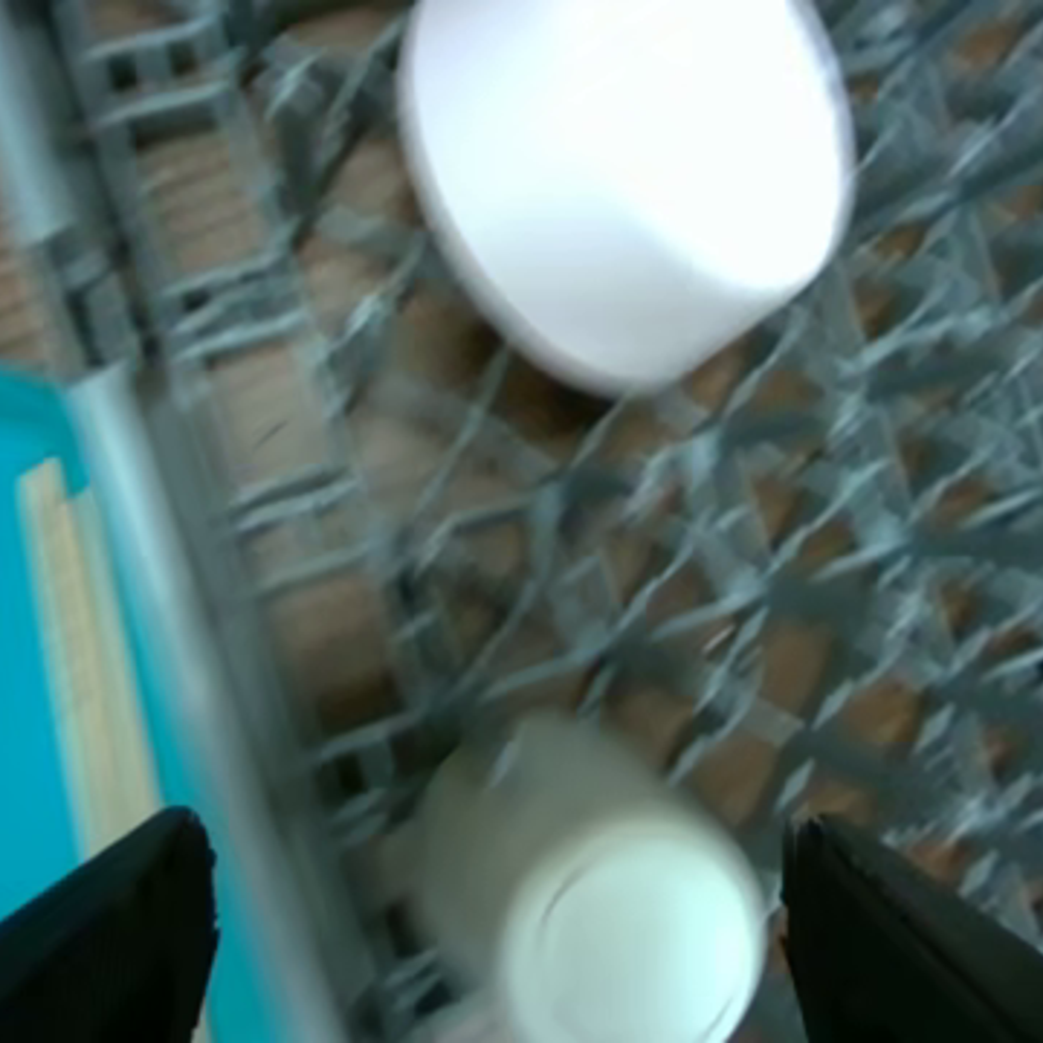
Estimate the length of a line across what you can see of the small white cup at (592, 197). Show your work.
Physical size ≈ 9.7 cm
Opposite edges: (421, 197), (850, 197)
Apparent size = 850 − 421 = 429 px
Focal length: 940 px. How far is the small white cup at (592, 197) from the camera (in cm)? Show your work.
Depth = focal length × physical size ÷ apparent size = 940 × 9.7 ÷ 429 = 21.3 cm
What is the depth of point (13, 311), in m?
0.28
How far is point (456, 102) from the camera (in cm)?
20.9
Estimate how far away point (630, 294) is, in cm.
21.7
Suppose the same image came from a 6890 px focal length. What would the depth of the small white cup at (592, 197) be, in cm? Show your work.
Depth = focal length × physical size ÷ apparent size = 6890 × 9.7 ÷ 429 = 155.8 cm
